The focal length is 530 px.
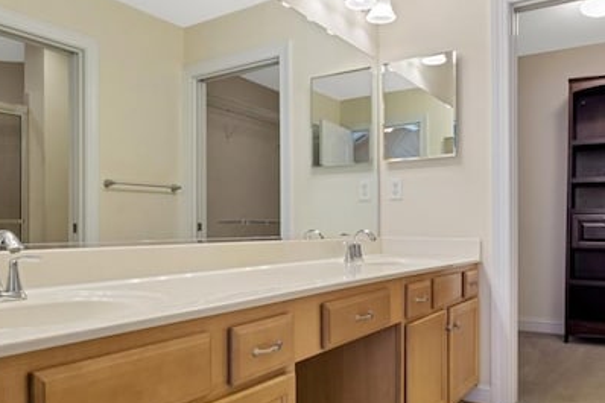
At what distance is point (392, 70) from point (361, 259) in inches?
44.6

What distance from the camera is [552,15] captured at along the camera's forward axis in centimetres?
388

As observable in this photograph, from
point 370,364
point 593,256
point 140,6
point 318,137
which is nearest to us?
point 140,6

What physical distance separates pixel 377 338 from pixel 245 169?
80 centimetres

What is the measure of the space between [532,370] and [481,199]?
1351 mm

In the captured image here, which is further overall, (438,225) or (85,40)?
(438,225)

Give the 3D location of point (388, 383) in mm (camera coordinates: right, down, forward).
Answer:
(295, 641, 1926)

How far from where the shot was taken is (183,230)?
1.76 m

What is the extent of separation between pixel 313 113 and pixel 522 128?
2821mm

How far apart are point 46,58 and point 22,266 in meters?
0.55

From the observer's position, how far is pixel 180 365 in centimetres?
99

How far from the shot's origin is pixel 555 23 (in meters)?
4.02

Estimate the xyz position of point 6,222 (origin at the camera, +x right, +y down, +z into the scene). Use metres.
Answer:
(-0.73, 0.05, 1.24)

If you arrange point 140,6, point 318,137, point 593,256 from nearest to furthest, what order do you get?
point 140,6
point 318,137
point 593,256

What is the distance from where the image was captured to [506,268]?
2.74m

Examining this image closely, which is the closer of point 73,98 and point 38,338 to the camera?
point 38,338

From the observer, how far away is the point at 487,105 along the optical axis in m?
2.77

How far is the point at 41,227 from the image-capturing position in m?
1.32

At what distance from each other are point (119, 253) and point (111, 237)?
0.05m

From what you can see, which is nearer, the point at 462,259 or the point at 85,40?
the point at 85,40

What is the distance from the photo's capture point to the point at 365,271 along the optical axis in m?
2.16

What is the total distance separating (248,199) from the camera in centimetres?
208

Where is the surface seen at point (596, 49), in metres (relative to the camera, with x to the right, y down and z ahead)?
(2.32, -1.21, 4.47)
